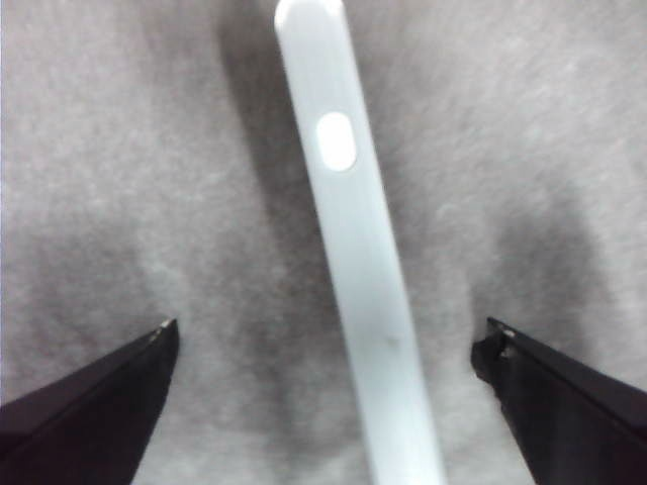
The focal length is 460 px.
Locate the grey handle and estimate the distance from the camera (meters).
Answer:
[353, 254], 0.124 meters

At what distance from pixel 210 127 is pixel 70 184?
0.150 ft

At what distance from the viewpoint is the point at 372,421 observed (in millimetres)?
125

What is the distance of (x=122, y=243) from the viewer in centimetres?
14.0

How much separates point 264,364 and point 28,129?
0.337 ft

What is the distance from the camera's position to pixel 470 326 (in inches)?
5.52

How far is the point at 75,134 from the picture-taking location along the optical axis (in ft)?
0.469

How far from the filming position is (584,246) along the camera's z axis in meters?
0.144

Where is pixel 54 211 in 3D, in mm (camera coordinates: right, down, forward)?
(-84, -10, 140)

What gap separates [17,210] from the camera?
14.0 cm

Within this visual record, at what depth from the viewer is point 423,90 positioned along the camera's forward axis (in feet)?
0.489

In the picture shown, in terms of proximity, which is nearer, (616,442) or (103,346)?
(616,442)

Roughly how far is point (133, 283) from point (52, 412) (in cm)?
5.9

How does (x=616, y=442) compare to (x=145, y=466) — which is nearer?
(x=616, y=442)

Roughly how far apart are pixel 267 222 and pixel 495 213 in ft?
0.235

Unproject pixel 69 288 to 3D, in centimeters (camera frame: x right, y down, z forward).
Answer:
(-7.8, 1.4, 13.7)

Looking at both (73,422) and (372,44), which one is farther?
(372,44)

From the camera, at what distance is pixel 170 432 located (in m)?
0.133
